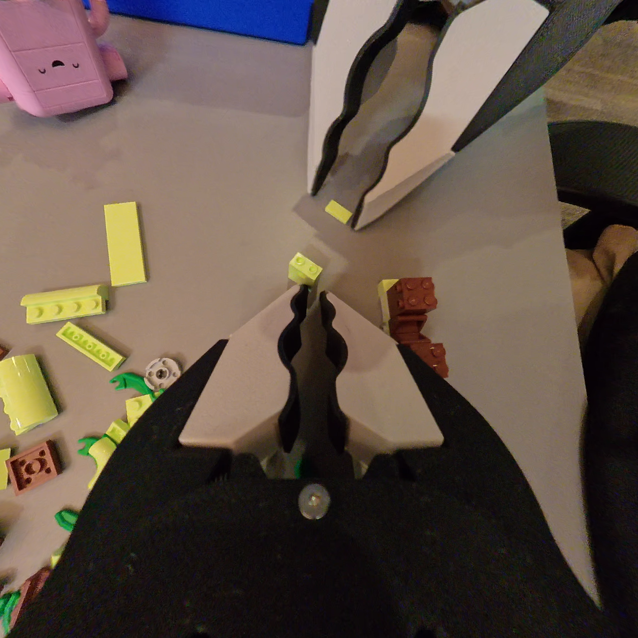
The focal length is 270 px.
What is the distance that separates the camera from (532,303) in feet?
0.567

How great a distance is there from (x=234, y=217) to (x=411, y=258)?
0.365 ft

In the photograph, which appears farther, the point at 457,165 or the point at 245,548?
the point at 457,165

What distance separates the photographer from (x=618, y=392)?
0.153 meters

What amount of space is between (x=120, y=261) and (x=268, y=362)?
0.373 feet

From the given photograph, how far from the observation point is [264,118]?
179mm

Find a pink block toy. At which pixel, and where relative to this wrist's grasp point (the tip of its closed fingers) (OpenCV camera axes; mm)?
(58, 58), offset (-130, -115, -19)

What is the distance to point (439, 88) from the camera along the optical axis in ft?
0.328

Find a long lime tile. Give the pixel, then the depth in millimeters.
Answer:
(125, 243), 145 millimeters

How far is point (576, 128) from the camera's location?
241mm

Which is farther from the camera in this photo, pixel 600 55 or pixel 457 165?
pixel 600 55

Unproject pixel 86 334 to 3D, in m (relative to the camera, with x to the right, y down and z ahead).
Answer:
(-0.113, 0.007, 0.130)

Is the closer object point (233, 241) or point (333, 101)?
point (333, 101)

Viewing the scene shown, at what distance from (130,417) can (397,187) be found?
167 mm

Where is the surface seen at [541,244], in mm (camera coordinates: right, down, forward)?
(153, -51, 184)

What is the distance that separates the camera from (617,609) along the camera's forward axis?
131mm

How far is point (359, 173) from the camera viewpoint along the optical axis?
178mm

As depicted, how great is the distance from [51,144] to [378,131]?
20.2 cm

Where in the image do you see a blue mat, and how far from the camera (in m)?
(214, 17), 0.181 m

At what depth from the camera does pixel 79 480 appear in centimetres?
12.0
